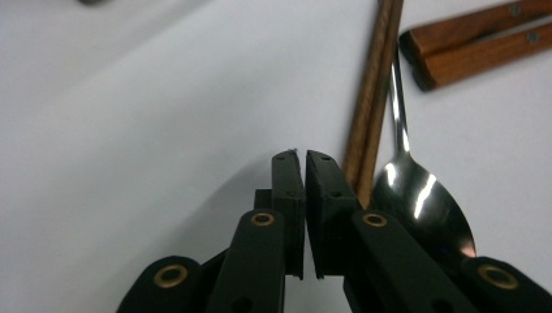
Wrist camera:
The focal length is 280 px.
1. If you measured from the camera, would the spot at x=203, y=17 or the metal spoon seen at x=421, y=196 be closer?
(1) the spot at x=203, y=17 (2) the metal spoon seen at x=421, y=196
(2) the metal spoon seen at x=421, y=196
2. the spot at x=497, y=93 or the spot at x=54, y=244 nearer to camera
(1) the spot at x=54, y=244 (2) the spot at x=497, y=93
(1) the spot at x=54, y=244
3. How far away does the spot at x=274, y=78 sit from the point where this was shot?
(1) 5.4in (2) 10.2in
(1) 5.4in
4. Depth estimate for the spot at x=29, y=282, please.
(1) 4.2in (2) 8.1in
(1) 4.2in
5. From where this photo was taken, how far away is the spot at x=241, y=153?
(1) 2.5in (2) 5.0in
(2) 5.0in
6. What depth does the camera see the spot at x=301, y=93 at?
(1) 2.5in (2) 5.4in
(2) 5.4in
